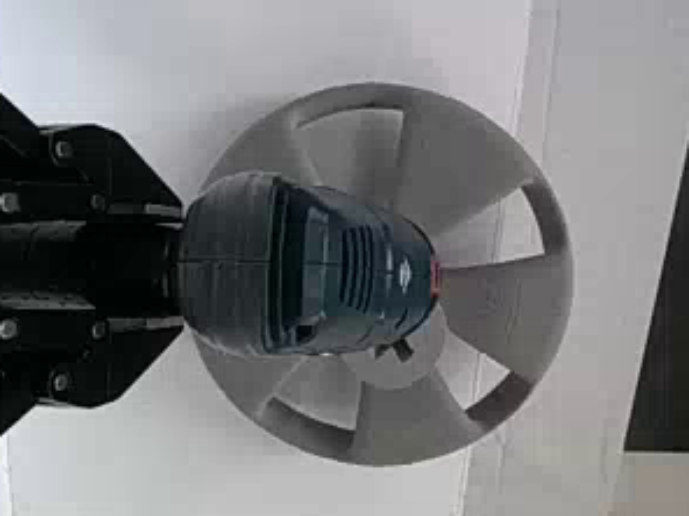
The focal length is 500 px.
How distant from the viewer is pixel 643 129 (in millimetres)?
995

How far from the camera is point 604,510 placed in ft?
3.823

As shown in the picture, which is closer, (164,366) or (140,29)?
(140,29)

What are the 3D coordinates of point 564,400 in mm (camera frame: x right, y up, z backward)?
(502, -326, -1102)

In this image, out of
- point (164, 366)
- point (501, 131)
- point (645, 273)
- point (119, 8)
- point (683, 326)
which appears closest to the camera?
point (501, 131)

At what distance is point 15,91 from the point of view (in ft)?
1.272

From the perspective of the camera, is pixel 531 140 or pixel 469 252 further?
pixel 531 140

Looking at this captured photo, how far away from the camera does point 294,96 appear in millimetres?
392

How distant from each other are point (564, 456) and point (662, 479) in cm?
39.7

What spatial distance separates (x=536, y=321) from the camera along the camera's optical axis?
345mm

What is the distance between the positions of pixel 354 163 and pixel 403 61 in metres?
0.087

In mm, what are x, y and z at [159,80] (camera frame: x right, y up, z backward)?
(-137, 133, -387)

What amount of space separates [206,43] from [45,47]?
115 mm

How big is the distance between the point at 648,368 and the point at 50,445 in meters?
1.255

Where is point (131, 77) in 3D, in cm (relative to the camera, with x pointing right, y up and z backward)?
(-15.7, 13.4, -38.7)

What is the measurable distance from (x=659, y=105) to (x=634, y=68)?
0.317 feet

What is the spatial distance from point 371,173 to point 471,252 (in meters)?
0.104

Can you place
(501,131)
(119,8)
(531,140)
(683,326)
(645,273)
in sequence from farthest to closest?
(683,326) → (645,273) → (531,140) → (119,8) → (501,131)

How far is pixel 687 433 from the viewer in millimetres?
1239

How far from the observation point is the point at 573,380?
1.093m

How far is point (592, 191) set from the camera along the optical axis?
1.015 metres

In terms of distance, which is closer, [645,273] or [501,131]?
[501,131]

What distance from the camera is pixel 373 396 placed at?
0.373 meters
